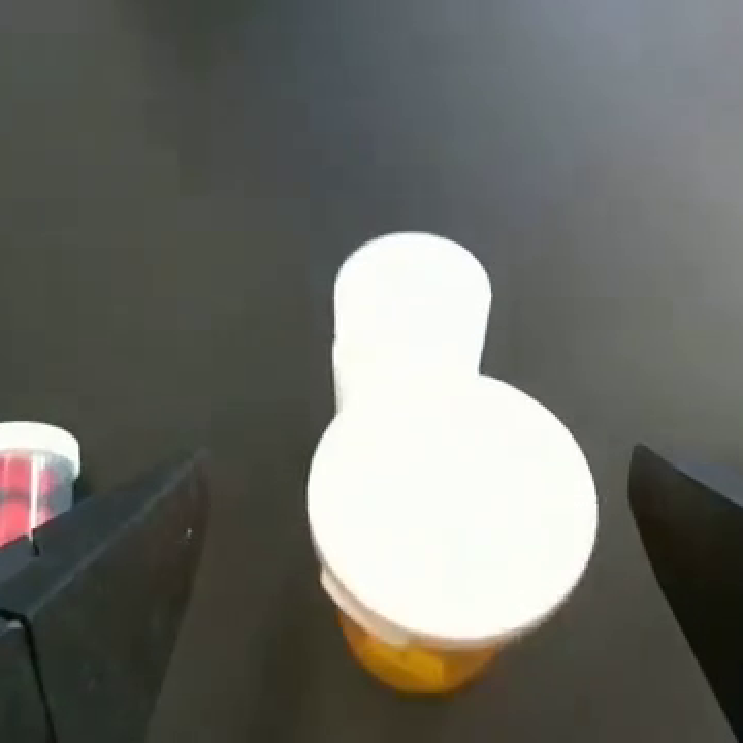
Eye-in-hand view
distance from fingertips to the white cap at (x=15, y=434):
10.3 centimeters
